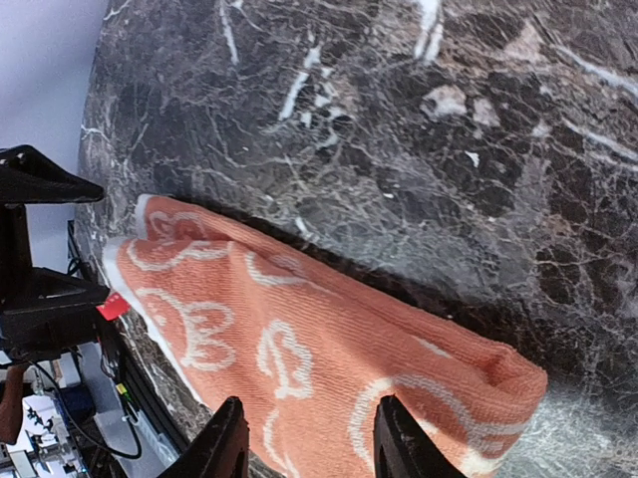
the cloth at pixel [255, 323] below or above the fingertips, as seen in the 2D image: Above.
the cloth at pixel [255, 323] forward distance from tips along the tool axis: 57 mm.
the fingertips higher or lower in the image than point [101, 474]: Higher.
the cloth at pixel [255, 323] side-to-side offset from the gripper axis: 25 mm left.
